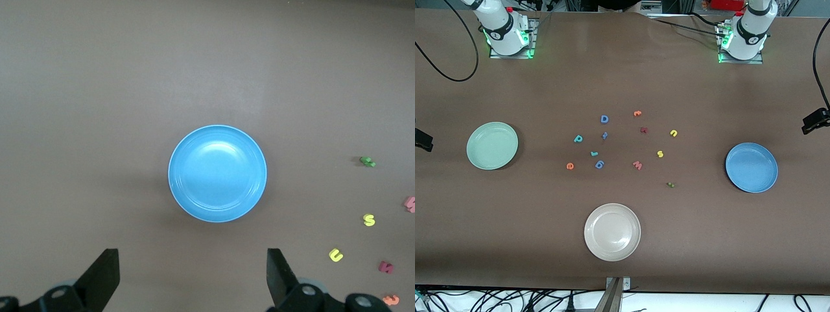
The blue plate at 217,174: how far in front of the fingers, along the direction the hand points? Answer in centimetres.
35.7
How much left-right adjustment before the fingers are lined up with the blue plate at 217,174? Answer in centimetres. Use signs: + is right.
2.6
